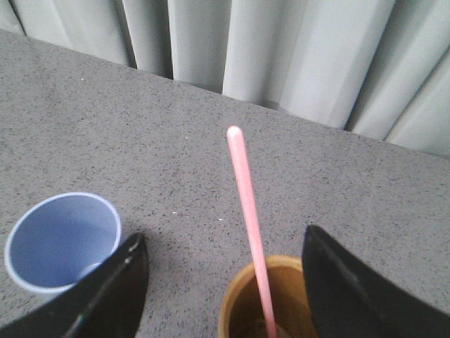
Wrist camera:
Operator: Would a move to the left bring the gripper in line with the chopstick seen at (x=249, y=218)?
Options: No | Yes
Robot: No
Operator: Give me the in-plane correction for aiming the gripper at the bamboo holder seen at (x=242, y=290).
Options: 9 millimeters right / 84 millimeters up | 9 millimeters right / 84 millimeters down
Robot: 9 millimeters right / 84 millimeters down
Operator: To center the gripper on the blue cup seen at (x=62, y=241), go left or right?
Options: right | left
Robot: left
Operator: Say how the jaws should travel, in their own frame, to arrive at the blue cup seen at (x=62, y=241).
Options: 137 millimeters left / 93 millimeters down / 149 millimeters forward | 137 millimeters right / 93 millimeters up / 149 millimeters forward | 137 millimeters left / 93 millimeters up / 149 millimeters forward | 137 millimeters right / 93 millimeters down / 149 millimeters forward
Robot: 137 millimeters left / 93 millimeters down / 149 millimeters forward
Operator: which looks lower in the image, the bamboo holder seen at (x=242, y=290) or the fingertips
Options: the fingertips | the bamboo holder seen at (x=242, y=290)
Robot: the bamboo holder seen at (x=242, y=290)
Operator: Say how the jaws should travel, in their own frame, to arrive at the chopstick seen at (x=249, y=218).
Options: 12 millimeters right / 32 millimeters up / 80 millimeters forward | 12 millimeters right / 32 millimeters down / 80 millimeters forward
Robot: 12 millimeters right / 32 millimeters down / 80 millimeters forward
